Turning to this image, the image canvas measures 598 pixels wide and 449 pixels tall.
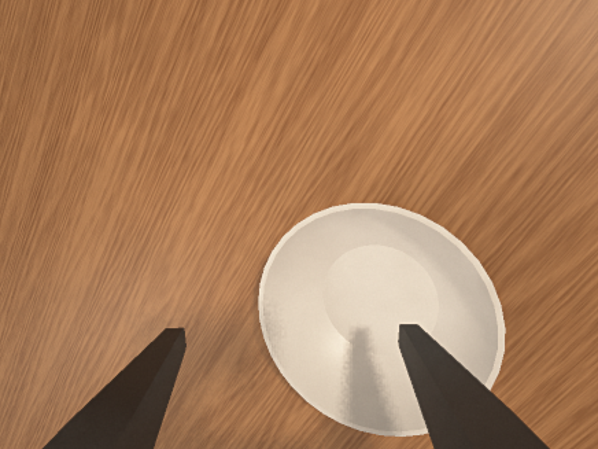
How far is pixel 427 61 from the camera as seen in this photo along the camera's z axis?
0.667 ft

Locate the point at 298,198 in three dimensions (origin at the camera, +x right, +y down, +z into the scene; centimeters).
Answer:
(-0.1, -1.7, 24.7)

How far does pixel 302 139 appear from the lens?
0.781ft

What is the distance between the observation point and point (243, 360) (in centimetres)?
29.0

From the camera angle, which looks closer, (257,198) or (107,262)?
(257,198)

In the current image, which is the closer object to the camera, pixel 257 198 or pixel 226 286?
pixel 257 198

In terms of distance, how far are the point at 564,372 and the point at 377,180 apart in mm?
146

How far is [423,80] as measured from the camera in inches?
8.11

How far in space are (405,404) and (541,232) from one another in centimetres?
12.2

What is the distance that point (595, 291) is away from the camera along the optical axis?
197mm

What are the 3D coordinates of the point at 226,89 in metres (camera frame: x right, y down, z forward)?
(-0.048, -0.090, 0.250)

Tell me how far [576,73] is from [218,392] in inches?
12.25

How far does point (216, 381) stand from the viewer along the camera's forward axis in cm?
30.4

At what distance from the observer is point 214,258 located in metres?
0.281

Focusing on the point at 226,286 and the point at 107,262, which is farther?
the point at 107,262

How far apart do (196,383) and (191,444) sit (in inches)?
2.33

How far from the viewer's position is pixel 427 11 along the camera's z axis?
198 millimetres
